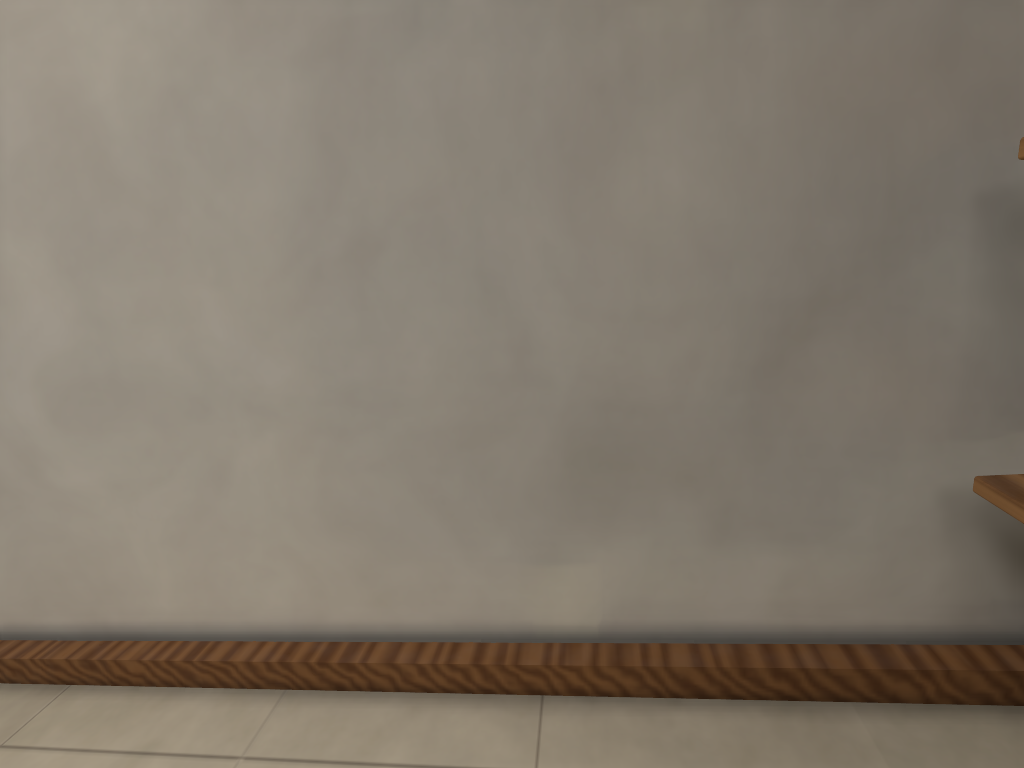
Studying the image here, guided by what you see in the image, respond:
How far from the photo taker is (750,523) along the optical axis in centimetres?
97.4

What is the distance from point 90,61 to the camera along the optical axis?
898 millimetres

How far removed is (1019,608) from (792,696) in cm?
46.4

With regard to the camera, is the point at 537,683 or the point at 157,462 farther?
the point at 157,462

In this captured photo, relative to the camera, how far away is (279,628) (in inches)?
47.92

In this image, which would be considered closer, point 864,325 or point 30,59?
point 864,325

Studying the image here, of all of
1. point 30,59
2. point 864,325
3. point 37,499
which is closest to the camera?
point 864,325

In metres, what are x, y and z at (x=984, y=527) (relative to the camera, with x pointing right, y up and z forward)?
(0.877, -0.266, 0.914)

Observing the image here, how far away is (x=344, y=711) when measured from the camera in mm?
1071

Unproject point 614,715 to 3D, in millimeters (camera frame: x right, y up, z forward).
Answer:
(205, -664, 986)

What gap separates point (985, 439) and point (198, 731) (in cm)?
166.5

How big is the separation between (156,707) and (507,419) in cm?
107.5

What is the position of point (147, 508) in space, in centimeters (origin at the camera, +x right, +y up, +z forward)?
(-86.5, -29.6, 116.9)

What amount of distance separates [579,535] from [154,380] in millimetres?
974

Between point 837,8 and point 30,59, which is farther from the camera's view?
point 30,59

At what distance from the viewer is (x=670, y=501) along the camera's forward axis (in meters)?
0.98

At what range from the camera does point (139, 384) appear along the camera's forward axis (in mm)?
1076

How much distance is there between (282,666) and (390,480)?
0.52m

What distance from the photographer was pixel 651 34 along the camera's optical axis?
0.77 m

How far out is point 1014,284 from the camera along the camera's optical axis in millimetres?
799

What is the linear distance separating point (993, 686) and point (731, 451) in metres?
0.63

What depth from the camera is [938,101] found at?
745 millimetres

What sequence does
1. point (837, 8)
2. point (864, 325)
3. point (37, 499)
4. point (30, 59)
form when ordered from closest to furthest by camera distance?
1. point (837, 8)
2. point (864, 325)
3. point (30, 59)
4. point (37, 499)
